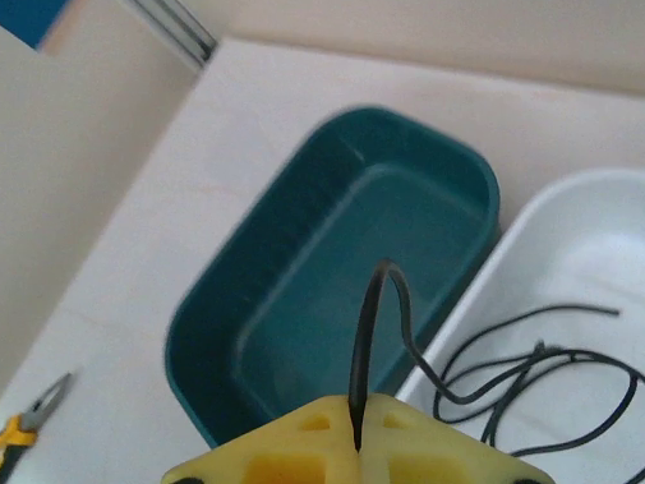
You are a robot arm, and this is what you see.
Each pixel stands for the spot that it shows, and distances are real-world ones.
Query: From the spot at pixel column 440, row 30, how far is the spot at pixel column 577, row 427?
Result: 29.9 cm
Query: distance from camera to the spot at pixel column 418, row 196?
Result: Around 37.8 cm.
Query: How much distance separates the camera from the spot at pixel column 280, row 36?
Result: That's 53.8 cm.
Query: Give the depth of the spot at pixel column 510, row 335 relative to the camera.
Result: It's about 30.3 cm away.
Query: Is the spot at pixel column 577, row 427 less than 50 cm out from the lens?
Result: Yes.
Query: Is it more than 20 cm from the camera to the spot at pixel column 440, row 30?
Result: Yes.
